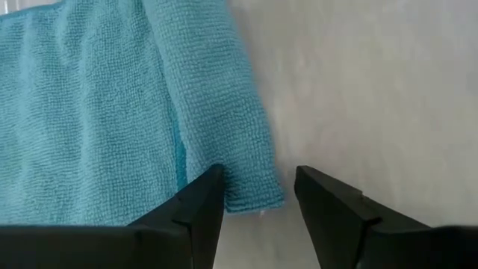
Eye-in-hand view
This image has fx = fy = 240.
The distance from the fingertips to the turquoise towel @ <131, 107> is 3.2 inches.
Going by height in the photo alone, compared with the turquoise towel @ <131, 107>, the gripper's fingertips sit lower.
